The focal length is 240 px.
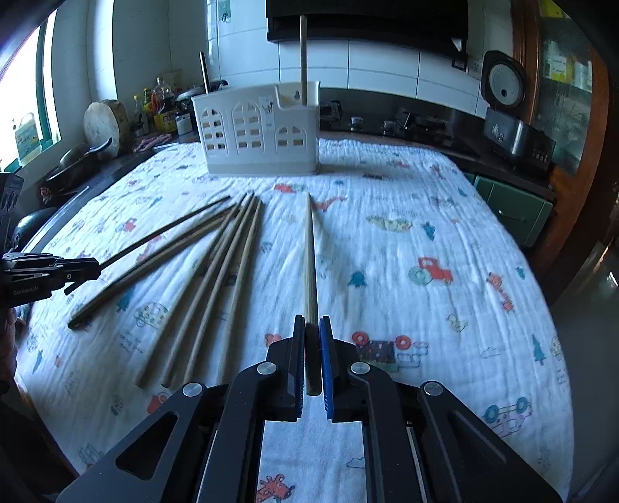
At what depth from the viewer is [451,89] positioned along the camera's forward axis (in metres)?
0.75

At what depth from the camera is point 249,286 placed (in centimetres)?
18.7

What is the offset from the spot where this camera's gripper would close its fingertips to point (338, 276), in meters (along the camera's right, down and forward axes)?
(0.023, -0.026, 0.064)

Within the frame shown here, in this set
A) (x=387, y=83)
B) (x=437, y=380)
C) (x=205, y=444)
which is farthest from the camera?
(x=387, y=83)

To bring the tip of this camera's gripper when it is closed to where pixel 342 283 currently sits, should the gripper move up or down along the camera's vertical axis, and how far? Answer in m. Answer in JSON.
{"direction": "up", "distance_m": 0.021}

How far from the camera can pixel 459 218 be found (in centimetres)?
26.3

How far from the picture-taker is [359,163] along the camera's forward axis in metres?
0.38

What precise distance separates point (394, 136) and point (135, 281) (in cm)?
75.2

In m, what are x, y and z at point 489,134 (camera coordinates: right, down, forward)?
(0.721, -0.515, 0.636)

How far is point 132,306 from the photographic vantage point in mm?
170

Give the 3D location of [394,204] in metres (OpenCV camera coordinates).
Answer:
(0.107, -0.074, 0.279)

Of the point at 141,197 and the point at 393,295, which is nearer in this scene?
the point at 393,295

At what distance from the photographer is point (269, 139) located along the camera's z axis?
30.7 centimetres

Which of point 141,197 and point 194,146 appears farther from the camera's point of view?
point 194,146

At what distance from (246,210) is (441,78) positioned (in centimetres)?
116.3

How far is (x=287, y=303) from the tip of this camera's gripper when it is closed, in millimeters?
49

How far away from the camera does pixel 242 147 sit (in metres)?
0.32

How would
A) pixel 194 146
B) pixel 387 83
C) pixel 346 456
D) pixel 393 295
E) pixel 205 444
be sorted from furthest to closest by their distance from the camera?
pixel 387 83, pixel 194 146, pixel 393 295, pixel 346 456, pixel 205 444

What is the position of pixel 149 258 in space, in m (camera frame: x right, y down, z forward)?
(-0.166, -0.005, 0.209)

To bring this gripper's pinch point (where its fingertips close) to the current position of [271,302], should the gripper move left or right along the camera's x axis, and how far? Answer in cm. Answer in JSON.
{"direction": "left", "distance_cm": 2.9}

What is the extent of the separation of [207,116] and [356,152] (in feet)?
0.94

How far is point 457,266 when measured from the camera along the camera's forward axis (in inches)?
7.86

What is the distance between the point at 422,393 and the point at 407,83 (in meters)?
1.23

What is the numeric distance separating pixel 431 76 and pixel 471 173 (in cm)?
62.5

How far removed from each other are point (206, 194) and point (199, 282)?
0.567 ft

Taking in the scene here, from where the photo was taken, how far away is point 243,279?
0.614 ft

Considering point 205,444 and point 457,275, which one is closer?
point 205,444
